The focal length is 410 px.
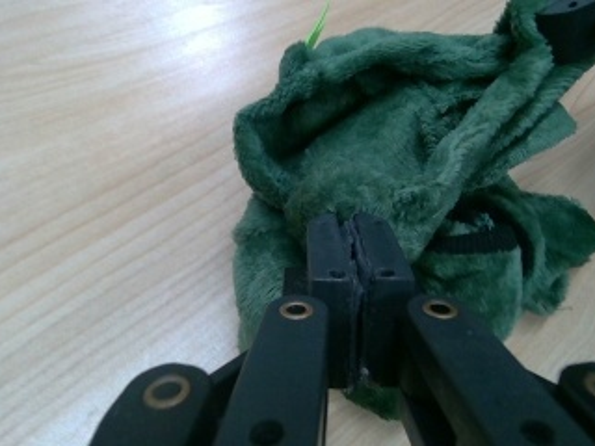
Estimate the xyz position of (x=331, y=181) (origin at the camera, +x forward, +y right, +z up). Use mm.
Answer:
(112, 10, 12)

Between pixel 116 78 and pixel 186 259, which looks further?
pixel 116 78

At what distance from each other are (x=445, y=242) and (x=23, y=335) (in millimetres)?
170

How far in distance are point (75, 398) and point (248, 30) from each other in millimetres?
237

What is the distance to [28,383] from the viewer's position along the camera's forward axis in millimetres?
151

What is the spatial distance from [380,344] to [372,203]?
0.139 feet

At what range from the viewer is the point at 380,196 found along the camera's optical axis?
11.0 centimetres

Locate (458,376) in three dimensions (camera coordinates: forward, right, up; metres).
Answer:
(0.055, 0.022, -0.021)

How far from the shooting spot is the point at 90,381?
0.504 feet

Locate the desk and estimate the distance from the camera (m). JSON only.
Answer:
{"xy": [188, 28], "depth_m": 0.266}

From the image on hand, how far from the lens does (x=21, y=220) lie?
18.3 cm

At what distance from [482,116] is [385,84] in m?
0.039

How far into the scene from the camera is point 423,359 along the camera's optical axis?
65 mm

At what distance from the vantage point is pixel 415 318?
0.227 feet

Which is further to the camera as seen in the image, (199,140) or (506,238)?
(199,140)

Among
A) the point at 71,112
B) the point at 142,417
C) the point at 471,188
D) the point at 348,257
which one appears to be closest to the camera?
the point at 142,417

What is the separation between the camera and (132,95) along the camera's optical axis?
0.230 metres

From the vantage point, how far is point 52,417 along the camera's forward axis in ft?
0.480
